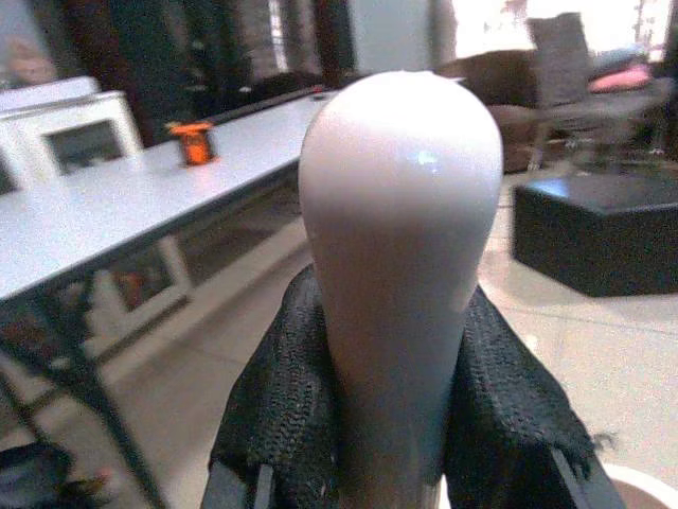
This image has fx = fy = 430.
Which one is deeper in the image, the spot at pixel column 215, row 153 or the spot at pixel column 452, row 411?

The spot at pixel column 215, row 153

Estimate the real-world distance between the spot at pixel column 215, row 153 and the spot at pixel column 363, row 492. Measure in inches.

~38.3 inches

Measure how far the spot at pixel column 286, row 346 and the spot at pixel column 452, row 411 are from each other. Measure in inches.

~1.1 inches

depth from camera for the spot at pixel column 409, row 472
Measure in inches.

~2.8 inches

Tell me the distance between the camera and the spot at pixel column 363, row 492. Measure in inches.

~2.9 inches

